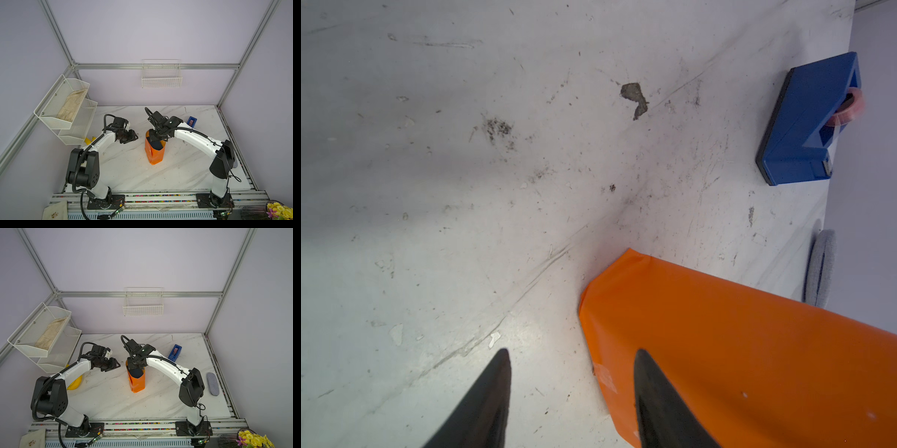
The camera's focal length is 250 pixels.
Input: nearest to the jaws — the blue tape dispenser at (804, 124) or the paper at (746, 349)? Format: JSON
Output: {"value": "paper"}
